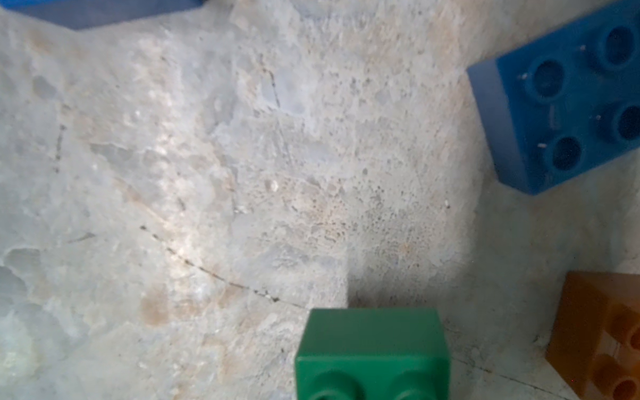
Tell me the distance between the green oblong brick at <371, 372> and the point at <495, 134>. No need to be exact.

6cm

What is the Euclidean distance between the point at <286, 395> and the point at <92, 154>? No need to be exact.

9cm

How far does the point at <375, 71> sit from the point at <521, 199>? No need to be exact.

5cm

depth from camera for the green oblong brick at <371, 372>
No need to be exact.

7cm

Which one is more in the foreground, the point at <375, 71> or the point at <286, 395>?

the point at <375, 71>

